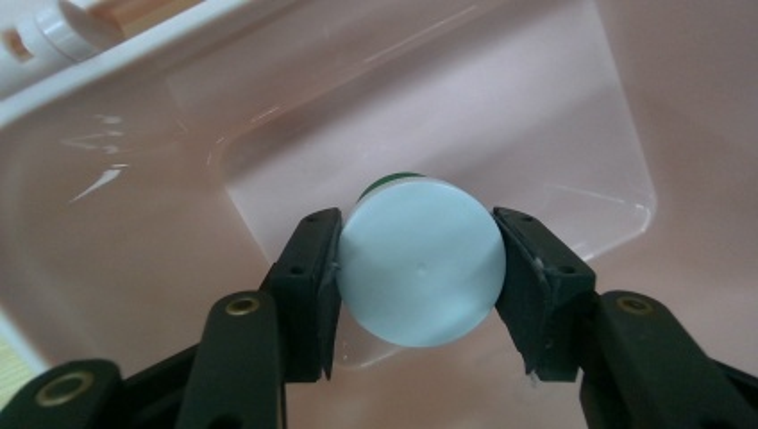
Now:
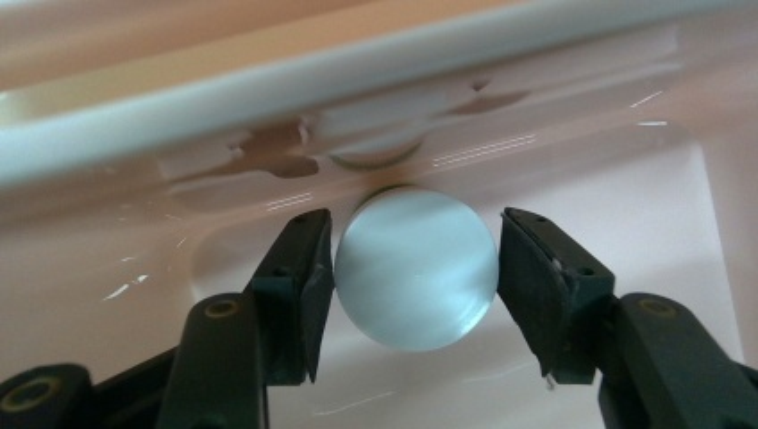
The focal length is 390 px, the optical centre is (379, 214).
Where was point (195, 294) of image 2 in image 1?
[232, 195]
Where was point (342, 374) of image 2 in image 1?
hidden
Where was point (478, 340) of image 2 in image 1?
hidden
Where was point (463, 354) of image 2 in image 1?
hidden
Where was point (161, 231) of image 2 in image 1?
[197, 148]
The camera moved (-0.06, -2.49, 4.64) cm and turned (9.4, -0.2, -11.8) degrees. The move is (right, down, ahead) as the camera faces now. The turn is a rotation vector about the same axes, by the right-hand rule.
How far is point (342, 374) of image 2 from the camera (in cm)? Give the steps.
Match in image 1: hidden, so can't triangulate
Depth by eye: about 15.2 cm
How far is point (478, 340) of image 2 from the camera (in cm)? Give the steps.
Match in image 1: hidden, so can't triangulate
Depth by eye: about 15.2 cm
